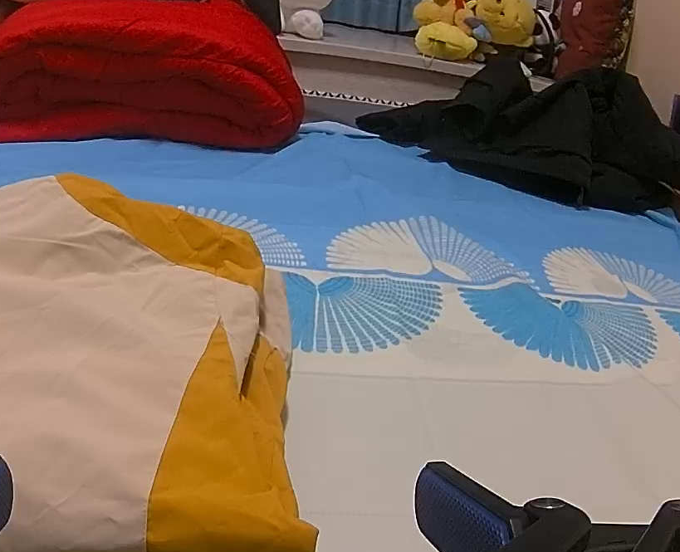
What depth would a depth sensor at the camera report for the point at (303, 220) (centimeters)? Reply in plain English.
The point at (303, 220) is at a depth of 81.6 cm.

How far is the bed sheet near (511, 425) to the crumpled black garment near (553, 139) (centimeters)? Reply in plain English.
The crumpled black garment near (553, 139) lies at a distance from the bed sheet near (511, 425) of about 78.3 cm.

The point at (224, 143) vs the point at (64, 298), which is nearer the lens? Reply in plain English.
Of the point at (224, 143) and the point at (64, 298), the lower depth value goes to the point at (64, 298).

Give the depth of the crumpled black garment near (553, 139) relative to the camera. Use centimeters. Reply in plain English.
The camera sees the crumpled black garment near (553, 139) at a depth of 113.1 cm.

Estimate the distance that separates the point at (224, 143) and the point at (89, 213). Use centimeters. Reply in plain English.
Straight-line distance, the point at (224, 143) to the point at (89, 213): 59.2 cm.

